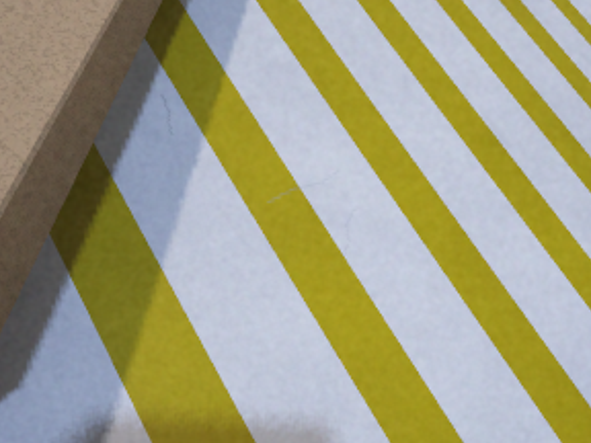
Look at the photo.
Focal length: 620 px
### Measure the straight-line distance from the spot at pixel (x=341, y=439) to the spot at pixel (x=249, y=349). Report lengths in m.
About 0.032 m.

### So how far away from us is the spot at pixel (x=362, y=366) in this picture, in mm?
About 166 mm.

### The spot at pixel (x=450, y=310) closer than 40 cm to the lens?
Yes.

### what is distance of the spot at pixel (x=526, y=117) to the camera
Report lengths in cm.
About 27.2 cm.

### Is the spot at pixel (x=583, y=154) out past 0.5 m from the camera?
No.

